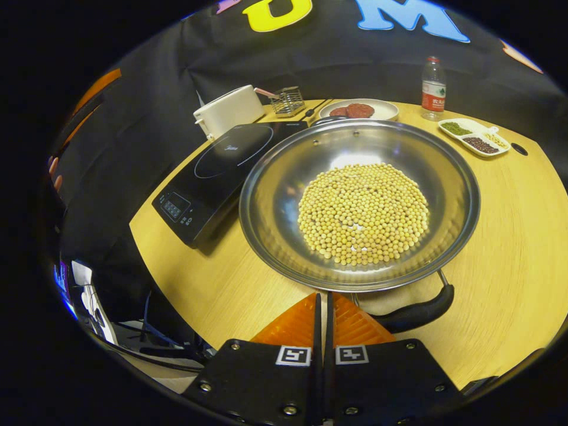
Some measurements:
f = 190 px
how far between the white toaster @ 226,112 and the wide steel pot @ 457,195
Answer in centimetres. Roughly is fine. 61 centimetres
Depth estimate for the point at 396,206, please. Answer in centimetres. Roughly is fine. 20 centimetres
Looking at this photo, what's the depth of the point at 246,188 in centimetres? Roughly is fine. 23 centimetres
Less than 20 centimetres between the lens and the point at 377,118? Write 1 for yes and 0 for no. 0
Give the depth of the white toaster @ 226,112 relative to the camera. Answer in centimetres. Roughly is fine. 50 centimetres
Tell me the distance between the camera and the wide steel pot @ 457,195. Answer in centimetres. Roughly is fine. 14 centimetres
Camera distance of the black induction cooktop @ 220,171 in centimetres? Roughly is fine. 34 centimetres
